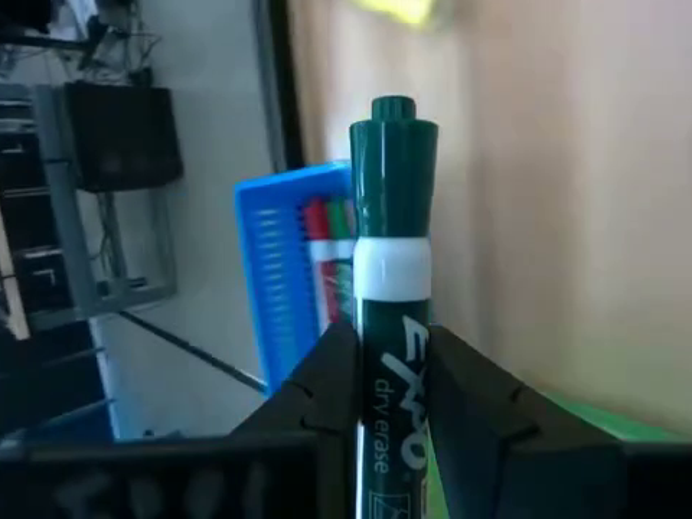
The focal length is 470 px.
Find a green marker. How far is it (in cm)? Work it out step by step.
Position in the image: (389, 289)
Opposite edges: (356, 307), (427, 307)
Apparent size = 427 - 356 = 71 px
Actual size ≈ 1.5 cm
Distance = focal length * actual size / apparent size = 470 * 1.5 / 71 = 9.9 cm
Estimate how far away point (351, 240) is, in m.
0.29
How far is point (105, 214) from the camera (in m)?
2.63
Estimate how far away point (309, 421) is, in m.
0.06
